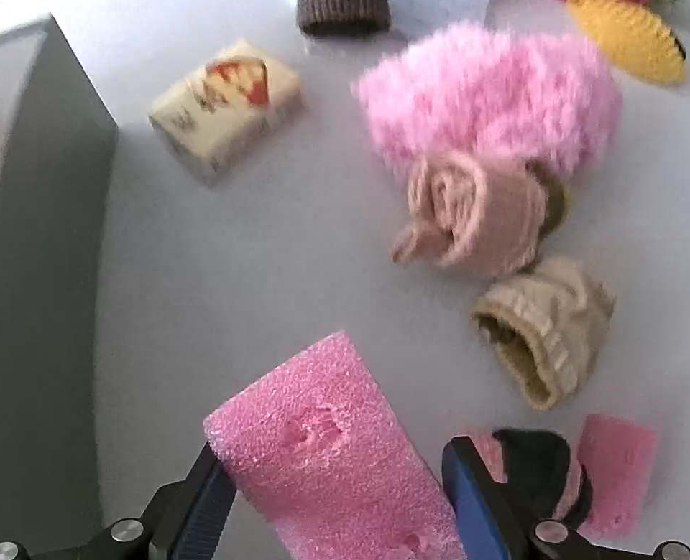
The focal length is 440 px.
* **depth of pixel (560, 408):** 214 millimeters
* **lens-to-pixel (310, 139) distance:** 232 millimeters
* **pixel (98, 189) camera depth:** 203 millimeters
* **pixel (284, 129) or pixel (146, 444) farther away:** pixel (284, 129)
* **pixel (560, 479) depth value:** 168 millimeters
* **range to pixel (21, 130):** 129 millimeters
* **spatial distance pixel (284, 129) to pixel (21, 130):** 138 millimeters
